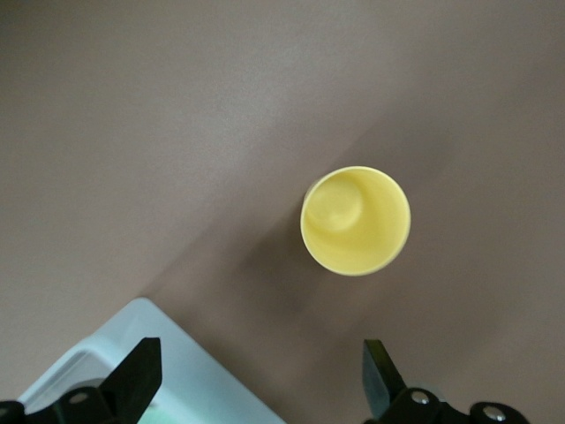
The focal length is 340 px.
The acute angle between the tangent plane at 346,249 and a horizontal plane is 85 deg.
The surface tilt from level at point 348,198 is 3 deg.
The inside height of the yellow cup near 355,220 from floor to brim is 0.08 metres.
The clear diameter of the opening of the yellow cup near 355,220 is 0.07 metres.
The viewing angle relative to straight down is 10 deg.
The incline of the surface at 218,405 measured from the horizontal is 83 deg.
